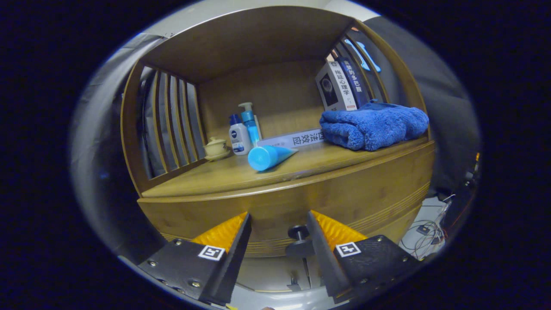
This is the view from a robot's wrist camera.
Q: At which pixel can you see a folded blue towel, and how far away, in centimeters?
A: <372, 125>, 14.0 centimeters
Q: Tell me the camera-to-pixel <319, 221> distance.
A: Approximately 11.6 centimeters.
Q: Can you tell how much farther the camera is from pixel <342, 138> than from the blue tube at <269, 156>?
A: Approximately 3.5 centimeters.
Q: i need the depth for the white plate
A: This photo doesn't show any white plate.
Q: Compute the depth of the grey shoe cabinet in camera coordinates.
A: There isn't a grey shoe cabinet in this view.
